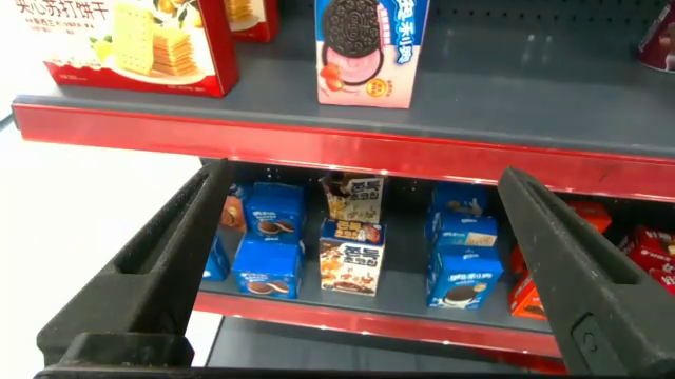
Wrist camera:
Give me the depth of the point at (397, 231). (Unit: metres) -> 0.749 m
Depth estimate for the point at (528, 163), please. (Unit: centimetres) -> 31.1 cm
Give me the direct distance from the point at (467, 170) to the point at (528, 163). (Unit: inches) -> 2.1 in
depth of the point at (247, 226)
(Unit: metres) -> 0.702 m
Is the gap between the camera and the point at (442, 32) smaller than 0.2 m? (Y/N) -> N
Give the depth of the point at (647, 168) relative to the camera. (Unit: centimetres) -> 30.0 cm
